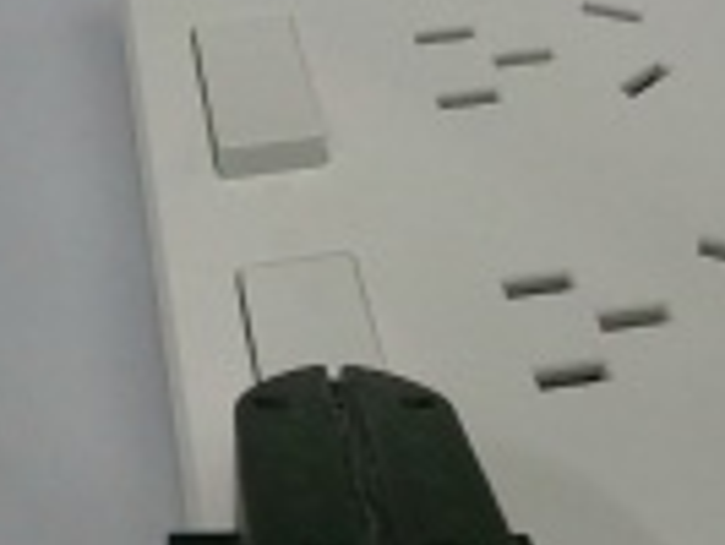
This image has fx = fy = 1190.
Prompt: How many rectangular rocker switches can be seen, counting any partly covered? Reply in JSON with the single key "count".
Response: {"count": 2}

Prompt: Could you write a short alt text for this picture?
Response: A dark gripper reaches over a pale panel with slots and switches.

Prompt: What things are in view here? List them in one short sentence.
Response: There is a white power strip with switches and socket slots, a dark gripper, and a plain grey surface.

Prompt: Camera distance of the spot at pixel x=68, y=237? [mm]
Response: From the lens, the spot at pixel x=68, y=237 is about 171 millimetres away.

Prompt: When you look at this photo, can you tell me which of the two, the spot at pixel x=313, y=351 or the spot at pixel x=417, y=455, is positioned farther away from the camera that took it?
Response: Of the spot at pixel x=313, y=351 and the spot at pixel x=417, y=455, the camera is farther from the spot at pixel x=313, y=351.

